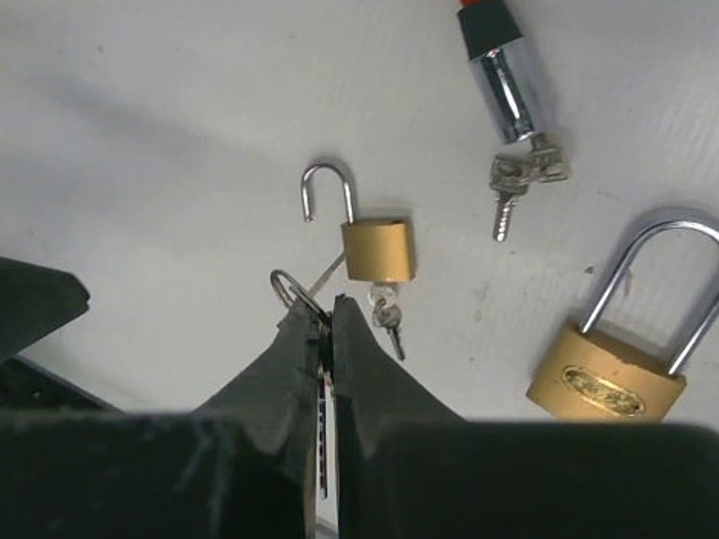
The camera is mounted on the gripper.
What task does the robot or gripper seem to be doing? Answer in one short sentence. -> It seems to be handling a thin metal item with a ring near some locks and keys.
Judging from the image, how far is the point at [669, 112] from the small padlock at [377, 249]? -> 5.7 in.
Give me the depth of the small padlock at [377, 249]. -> 12.2 in.
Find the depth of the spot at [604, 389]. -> 11.2 in.
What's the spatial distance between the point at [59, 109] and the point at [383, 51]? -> 9.2 in.
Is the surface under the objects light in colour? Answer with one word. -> Yes
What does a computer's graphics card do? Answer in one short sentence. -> It produces the images that are shown on the screen.
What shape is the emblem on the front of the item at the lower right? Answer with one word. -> Oval
